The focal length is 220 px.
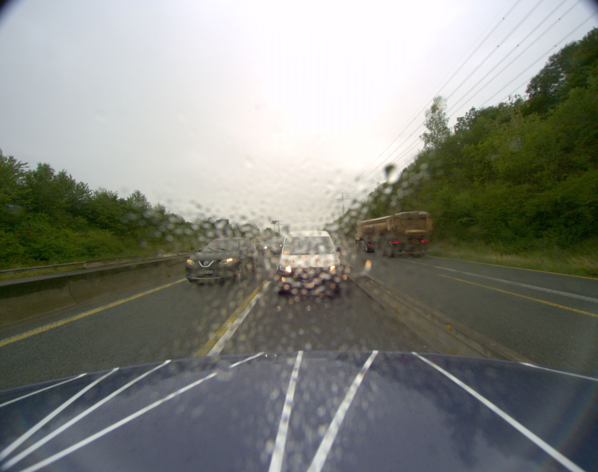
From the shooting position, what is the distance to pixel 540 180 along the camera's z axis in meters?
14.1

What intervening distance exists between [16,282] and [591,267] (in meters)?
33.2

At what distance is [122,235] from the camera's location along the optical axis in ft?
132

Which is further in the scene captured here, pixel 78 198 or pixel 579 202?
pixel 78 198

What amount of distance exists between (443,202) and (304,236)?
17.1 meters

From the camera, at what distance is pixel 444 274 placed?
8852 mm

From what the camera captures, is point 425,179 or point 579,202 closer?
point 579,202

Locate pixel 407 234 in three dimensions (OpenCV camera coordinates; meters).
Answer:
(6.35, -0.10, 12.80)

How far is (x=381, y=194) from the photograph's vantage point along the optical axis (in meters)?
44.8

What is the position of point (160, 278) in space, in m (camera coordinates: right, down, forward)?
(-5.83, 1.81, 9.40)

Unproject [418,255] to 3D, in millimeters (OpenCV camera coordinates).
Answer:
(6794, 1100, 12392)

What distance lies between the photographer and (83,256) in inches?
1118

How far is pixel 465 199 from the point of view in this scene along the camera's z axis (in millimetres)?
17511

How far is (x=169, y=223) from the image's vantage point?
53.0 metres

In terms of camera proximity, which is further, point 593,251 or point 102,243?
point 102,243

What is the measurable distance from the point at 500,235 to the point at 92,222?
52.2 metres

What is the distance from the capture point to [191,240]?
61.9 meters

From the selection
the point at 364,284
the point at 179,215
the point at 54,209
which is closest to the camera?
the point at 364,284

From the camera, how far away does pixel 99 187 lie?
42.6 m

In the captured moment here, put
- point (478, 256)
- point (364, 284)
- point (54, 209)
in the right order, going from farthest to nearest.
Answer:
point (54, 209) > point (478, 256) > point (364, 284)

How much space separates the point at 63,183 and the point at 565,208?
55.8m

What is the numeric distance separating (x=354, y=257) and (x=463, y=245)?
773cm

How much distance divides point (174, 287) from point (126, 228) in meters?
41.0
